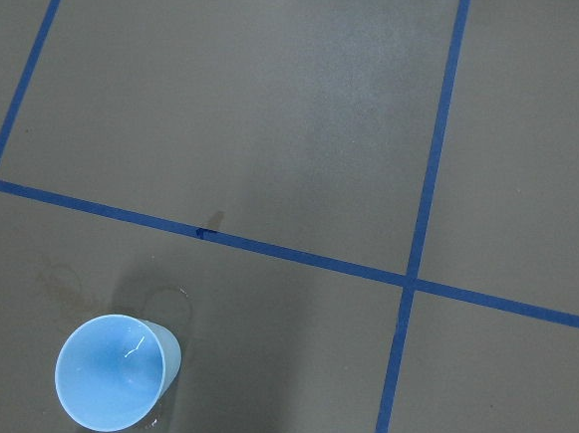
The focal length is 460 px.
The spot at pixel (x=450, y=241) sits 40.6 centimetres from the camera.
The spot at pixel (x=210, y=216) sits 41.6 centimetres from the camera.
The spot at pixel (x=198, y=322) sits 39.9 centimetres from the camera.
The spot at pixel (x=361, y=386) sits 38.6 centimetres from the camera.
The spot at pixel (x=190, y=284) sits 40.5 centimetres from the camera.
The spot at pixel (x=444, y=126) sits 42.5 centimetres from the camera.
